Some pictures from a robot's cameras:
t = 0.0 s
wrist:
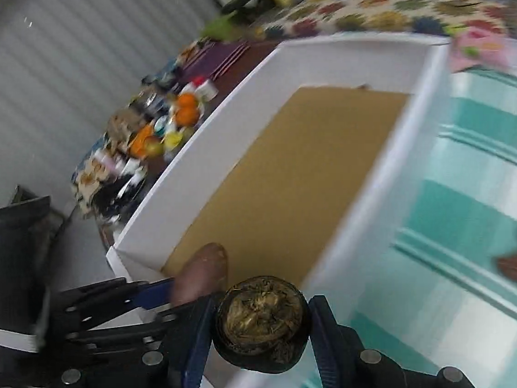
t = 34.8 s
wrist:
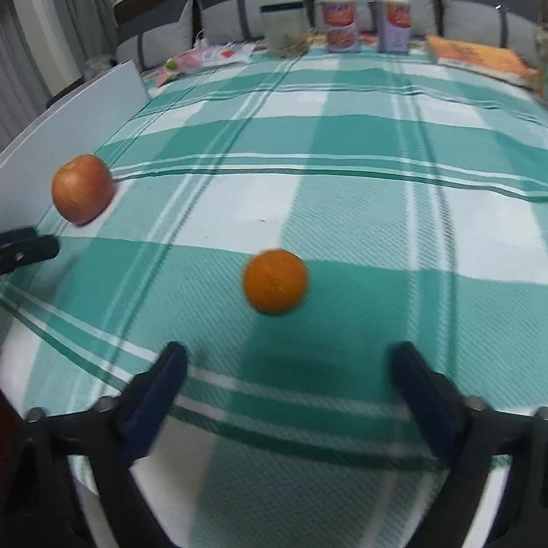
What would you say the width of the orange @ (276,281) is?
roughly 3.1 cm

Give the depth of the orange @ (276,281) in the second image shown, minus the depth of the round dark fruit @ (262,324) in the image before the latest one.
2.2 cm

